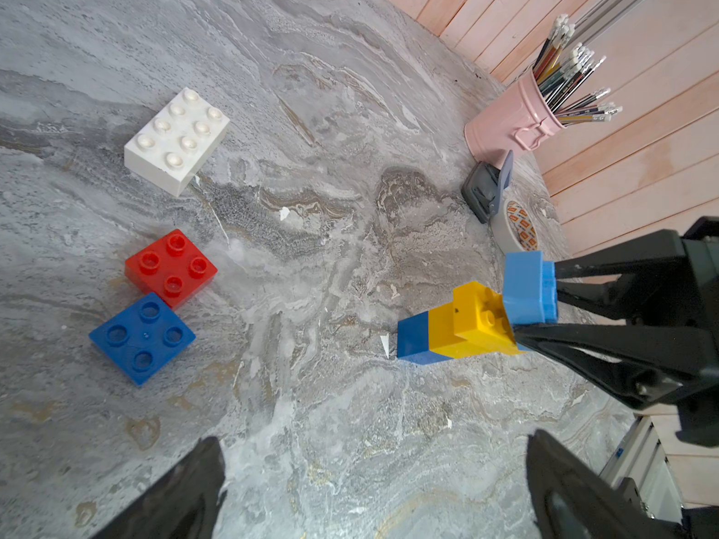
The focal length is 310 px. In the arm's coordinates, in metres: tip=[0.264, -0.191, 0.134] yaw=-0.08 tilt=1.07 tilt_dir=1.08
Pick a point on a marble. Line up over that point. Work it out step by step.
Marble: at (369, 446)
Where the gripper would land: (255, 441)
Gap right in the image ≈ 0.083 m
Gap up in the image ≈ -0.003 m
Image right, in the arm's axes = (cos(yaw), sin(yaw)) = (cos(-0.08), sin(-0.08)) = (0.997, -0.080)
Image up, in the arm's axes = (-sin(yaw), cos(yaw)) = (0.080, 0.997)
Move = gap right * image right + gap up * image up = 0.083 * (0.997, -0.080) + (-0.003) * (0.080, 0.997) = (0.083, -0.010) m
Target = tip + move = (0.264, -0.191) + (0.083, -0.010) = (0.347, -0.201) m
Distance to move = sqrt(0.083^2 + (-0.010)^2) = 0.084 m
Lined up to begin with (within 0.02 m)? 0.084 >= 0.02, so no
